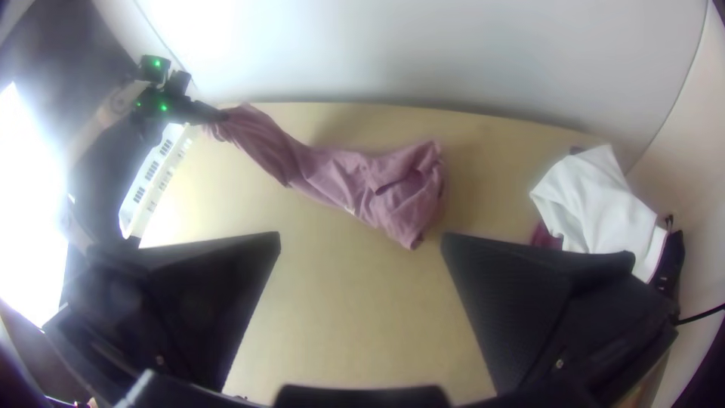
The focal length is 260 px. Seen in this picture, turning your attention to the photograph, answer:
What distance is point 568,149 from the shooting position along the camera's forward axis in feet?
1.374

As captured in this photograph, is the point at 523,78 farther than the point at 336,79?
No

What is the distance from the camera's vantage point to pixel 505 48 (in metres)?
0.457

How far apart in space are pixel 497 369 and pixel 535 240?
374 millimetres

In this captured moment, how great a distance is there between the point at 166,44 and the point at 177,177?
694 millimetres

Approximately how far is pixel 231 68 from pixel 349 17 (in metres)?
0.567

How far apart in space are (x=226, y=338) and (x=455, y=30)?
595 mm

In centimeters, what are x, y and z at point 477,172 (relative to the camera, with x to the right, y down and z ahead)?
(21.5, -0.1, 45.6)

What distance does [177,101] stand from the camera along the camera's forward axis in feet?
1.250

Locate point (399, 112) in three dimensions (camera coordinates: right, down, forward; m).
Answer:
(0.083, -0.140, 0.586)

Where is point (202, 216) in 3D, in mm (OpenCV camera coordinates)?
(-423, 113, 581)

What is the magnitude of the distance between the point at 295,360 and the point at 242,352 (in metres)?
0.120

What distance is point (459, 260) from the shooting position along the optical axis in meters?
0.091

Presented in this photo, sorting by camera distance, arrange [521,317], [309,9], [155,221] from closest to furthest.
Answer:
[521,317] < [309,9] < [155,221]

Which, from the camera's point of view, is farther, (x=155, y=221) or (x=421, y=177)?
(x=155, y=221)

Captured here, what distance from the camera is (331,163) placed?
0.528 meters

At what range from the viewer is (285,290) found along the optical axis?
0.428 metres

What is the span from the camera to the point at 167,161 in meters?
0.725

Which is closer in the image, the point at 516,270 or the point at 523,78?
the point at 516,270

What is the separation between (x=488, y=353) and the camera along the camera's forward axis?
66 millimetres

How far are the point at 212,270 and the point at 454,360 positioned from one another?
39.2 cm

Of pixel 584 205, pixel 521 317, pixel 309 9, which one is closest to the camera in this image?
pixel 521 317

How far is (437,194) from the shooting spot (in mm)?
427
